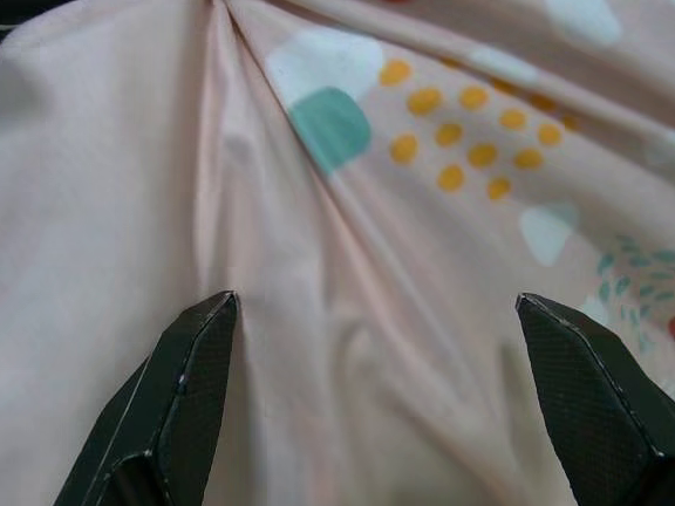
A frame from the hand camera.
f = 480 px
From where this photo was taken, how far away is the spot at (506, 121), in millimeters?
around 139 millimeters
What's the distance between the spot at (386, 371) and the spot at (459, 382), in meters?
around 0.019 meters
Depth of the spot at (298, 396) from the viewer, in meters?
around 0.121 meters
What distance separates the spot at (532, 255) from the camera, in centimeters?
around 14.5 centimeters
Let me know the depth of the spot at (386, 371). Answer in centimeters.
around 12.4 centimeters
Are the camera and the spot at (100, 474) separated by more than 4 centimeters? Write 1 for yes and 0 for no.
1
